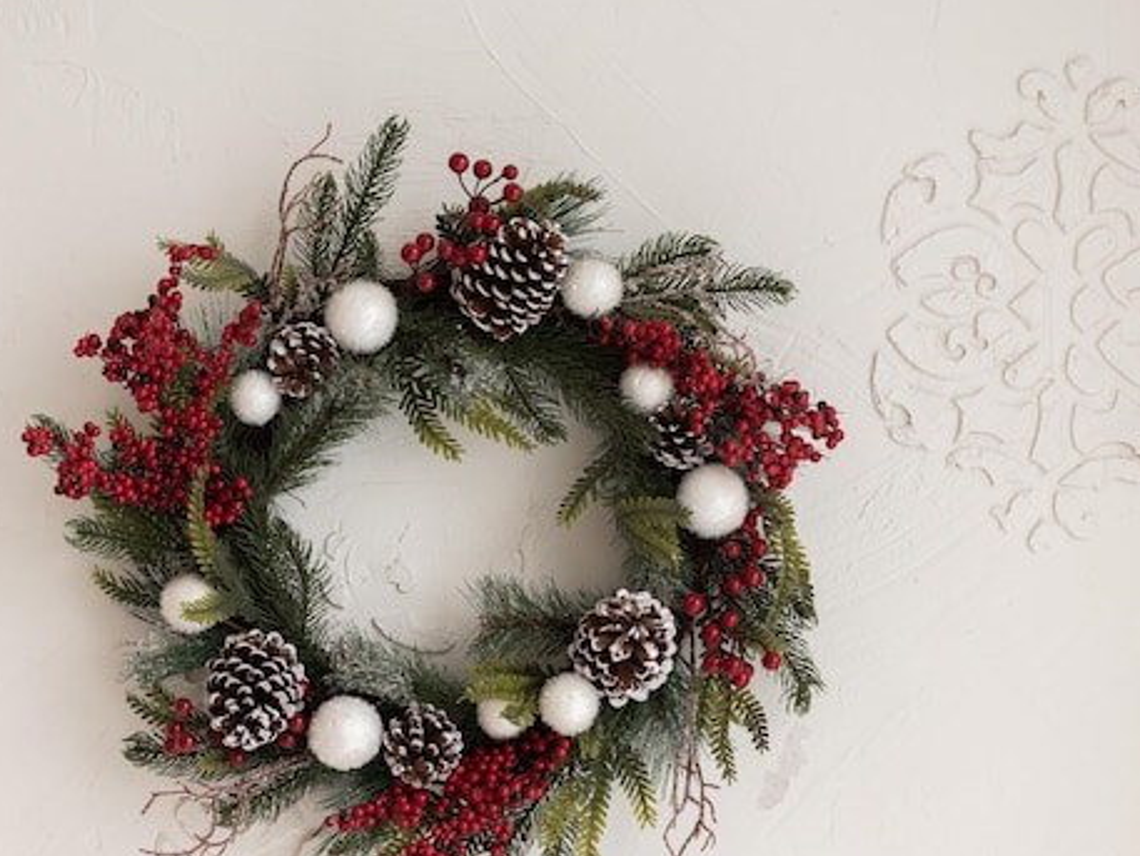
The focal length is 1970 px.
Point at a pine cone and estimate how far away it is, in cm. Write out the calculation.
Location: (512, 278)
Endpoints: (475, 323), (555, 225)
Span in pixels = √((555 - 475)² + (323 - 225)²) = 127 px
Physical span ≈ 7.4 cm
Depth = focal length × physical span / span in pixels = 1970 × 7.4 / 127 = 114.8 cm
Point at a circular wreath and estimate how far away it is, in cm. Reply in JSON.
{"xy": [532, 650], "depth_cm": 120.8}
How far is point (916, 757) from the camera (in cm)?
123.7
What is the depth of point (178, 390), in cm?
116.4
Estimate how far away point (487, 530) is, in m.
1.235
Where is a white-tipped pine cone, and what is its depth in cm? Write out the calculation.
Location: (255, 690)
Endpoints: (240, 749), (268, 632)
Span in pixels = √((268 - 240)² + (749 - 632)²) = 120 px
Physical span ≈ 7.0 cm
Depth = focal length × physical span / span in pixels = 1970 × 7.0 / 120 = 114.9 cm
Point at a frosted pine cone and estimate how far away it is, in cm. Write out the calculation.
Location: (624, 645)
Endpoints: (602, 692), (652, 595)
Span in pixels = √((652 - 602)² + (692 - 595)²) = 109 px
Physical span ≈ 6.4 cm
Depth = focal length × physical span / span in pixels = 1970 × 6.4 / 109 = 115.7 cm
